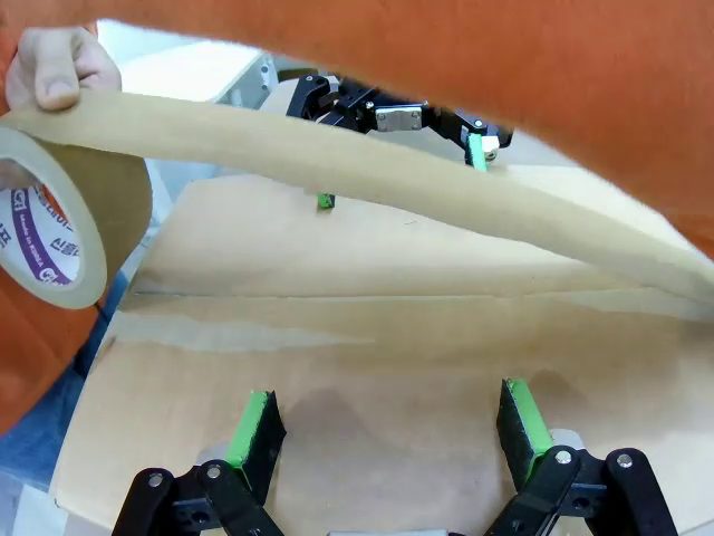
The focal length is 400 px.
- point x=578, y=423-to-point x=225, y=280 depth gap: 8.2 centimeters
- camera proximity point x=435, y=293 vs point x=576, y=174: Point x=435, y=293
- Distance (point x=225, y=280, point x=576, y=174): 23.7 centimeters
- point x=205, y=479 depth value: 8.7 centimeters
- depth to point x=100, y=412: 15.1 centimeters
- depth at point x=155, y=243: 24.3 centimeters
